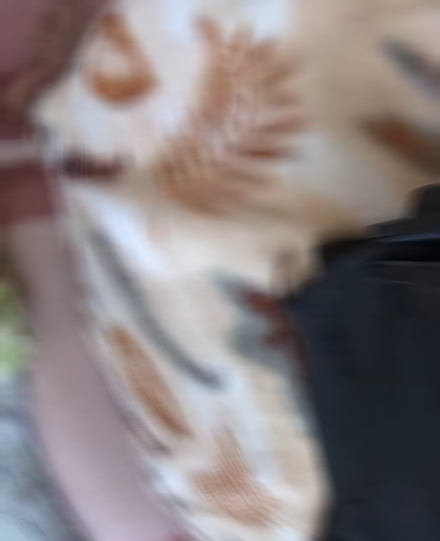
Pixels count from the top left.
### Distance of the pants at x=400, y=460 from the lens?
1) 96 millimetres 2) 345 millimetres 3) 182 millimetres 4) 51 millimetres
3)

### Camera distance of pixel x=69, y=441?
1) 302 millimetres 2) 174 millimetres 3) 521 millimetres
3)

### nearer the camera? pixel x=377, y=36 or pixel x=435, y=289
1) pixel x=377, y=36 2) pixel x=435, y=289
2)

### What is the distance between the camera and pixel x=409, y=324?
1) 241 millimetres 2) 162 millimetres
2)

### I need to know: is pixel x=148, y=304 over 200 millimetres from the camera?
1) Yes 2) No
1)

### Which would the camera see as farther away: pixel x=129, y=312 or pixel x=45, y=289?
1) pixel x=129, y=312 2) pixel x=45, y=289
2)

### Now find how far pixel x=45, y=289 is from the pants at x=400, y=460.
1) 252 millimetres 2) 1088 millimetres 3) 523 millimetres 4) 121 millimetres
3)

